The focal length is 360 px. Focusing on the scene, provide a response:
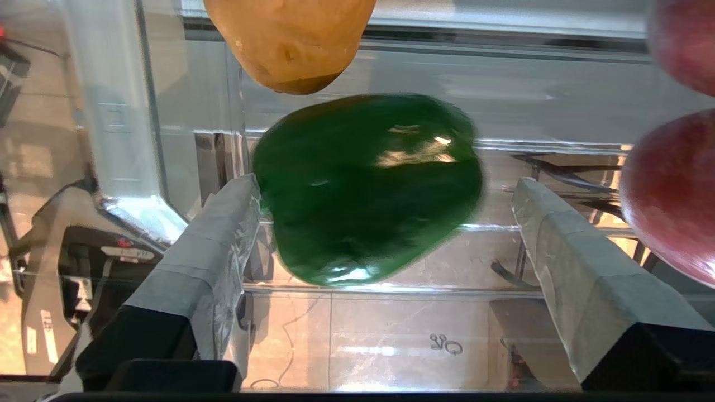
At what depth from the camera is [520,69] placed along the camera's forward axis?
0.222 meters

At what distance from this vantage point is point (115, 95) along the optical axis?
0.141 metres

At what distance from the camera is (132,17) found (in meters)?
0.133

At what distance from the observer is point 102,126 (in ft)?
0.472

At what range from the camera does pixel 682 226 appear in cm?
15.5

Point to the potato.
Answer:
(290, 41)

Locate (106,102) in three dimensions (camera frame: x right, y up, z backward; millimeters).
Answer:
(-101, 40, -141)

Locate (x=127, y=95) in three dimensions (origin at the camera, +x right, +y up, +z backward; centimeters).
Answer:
(-9.2, 4.2, -14.1)

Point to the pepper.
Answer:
(368, 186)

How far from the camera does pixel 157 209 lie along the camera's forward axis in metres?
0.161

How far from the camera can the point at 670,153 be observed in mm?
162

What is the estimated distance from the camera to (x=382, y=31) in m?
0.207
